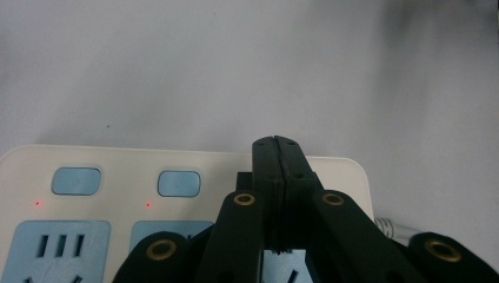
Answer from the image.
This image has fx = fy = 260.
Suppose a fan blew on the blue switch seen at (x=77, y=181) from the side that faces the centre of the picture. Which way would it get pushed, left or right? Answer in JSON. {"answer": "left"}
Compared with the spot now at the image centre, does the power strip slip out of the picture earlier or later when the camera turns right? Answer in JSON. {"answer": "earlier"}
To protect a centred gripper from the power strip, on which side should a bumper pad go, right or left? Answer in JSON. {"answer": "left"}
